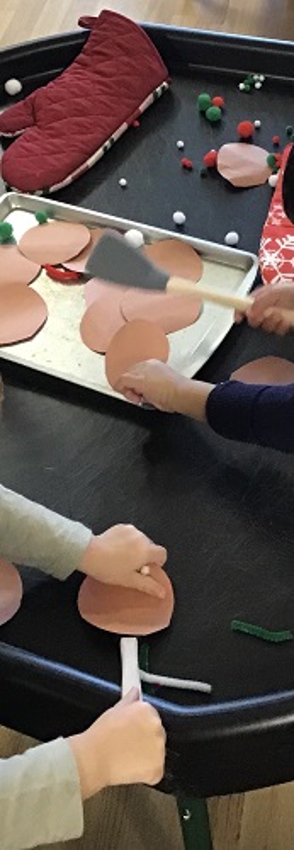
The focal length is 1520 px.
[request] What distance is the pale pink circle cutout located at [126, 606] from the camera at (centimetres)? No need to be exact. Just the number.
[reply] 143
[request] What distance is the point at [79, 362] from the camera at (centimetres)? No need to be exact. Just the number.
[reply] 166
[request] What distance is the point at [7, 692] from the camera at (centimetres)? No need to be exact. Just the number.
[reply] 138
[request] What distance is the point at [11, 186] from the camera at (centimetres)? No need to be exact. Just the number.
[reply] 186
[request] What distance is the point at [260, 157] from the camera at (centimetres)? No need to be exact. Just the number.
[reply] 188
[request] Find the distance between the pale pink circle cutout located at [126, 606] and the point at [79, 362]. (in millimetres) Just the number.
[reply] 335
